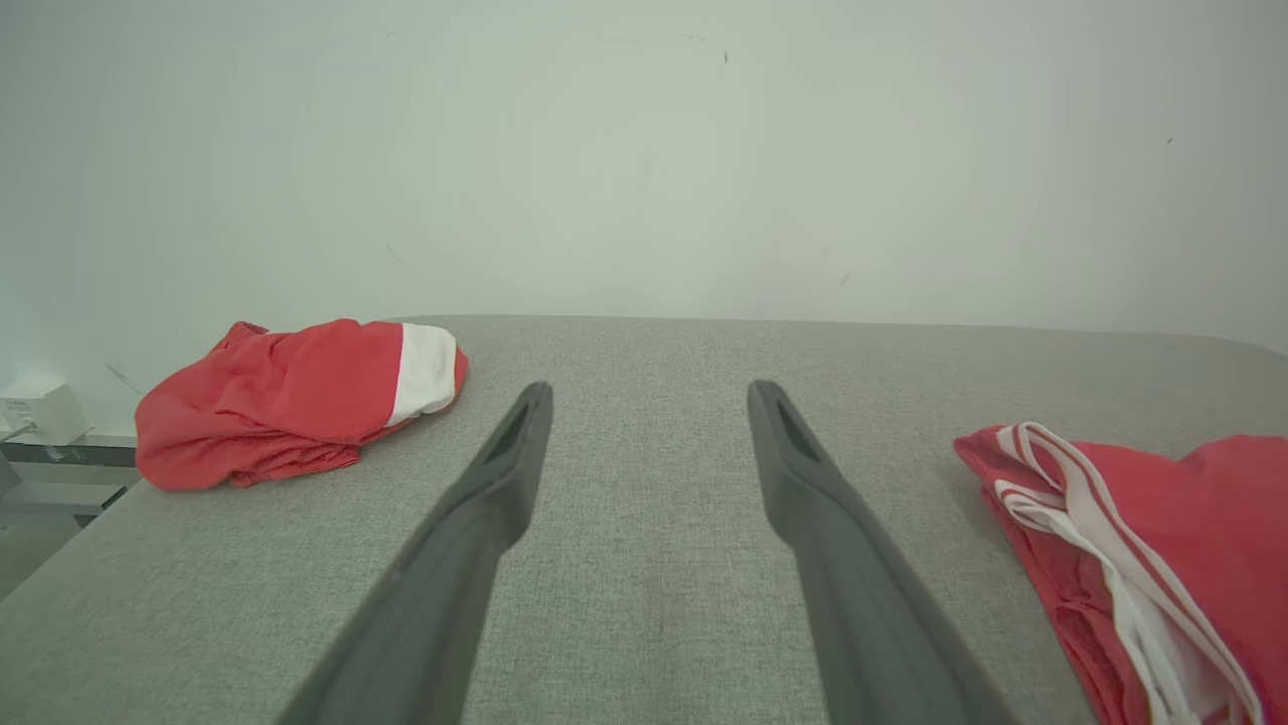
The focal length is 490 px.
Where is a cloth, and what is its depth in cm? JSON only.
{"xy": [1124, 547], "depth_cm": 19.5}
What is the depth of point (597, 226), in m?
0.606
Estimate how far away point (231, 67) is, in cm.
51.6
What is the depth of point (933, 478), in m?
0.277
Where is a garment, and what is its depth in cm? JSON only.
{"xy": [266, 414], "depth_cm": 27.6}
